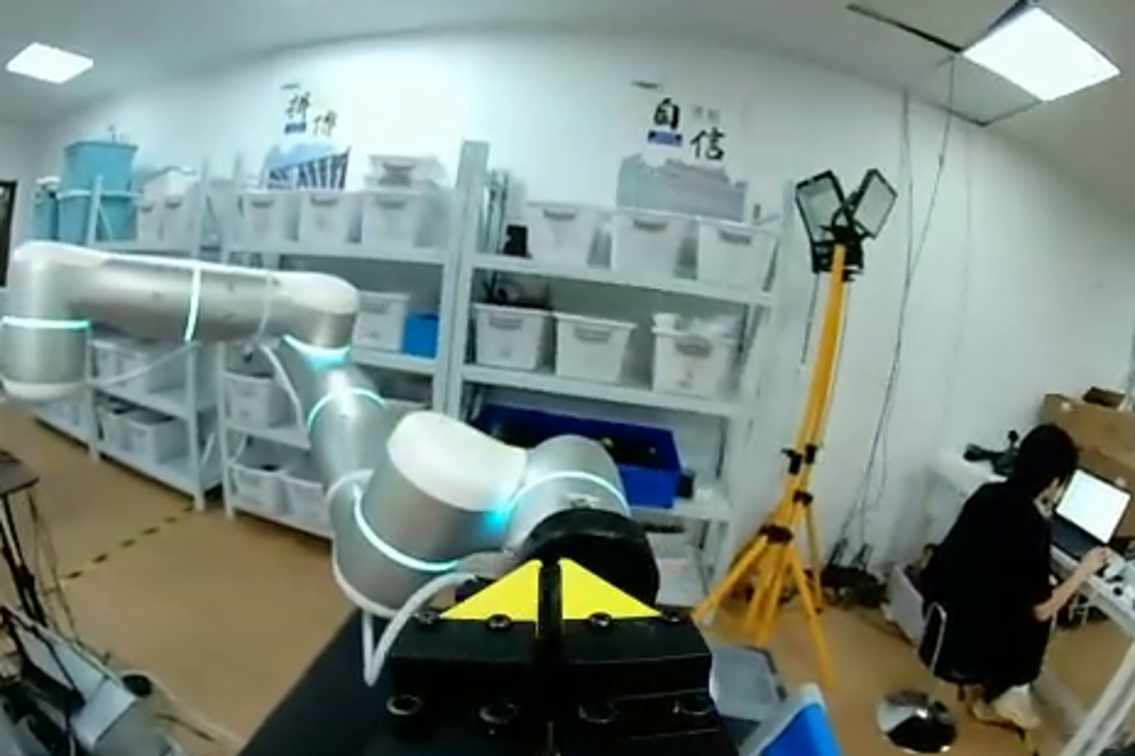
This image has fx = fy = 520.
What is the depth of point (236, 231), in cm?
202.4
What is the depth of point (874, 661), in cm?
163.2
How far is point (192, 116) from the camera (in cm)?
247.1
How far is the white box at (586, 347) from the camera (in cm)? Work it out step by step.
Actual size ≈ 24.8 cm
Opposite edges: (557, 344), (625, 353)
Size in the image = √((625 - 557)² + (353 - 344)²) = 69 px
Depth = focal length × actual size / size in the image = 520 × 24.8 / 69 = 186.9 cm
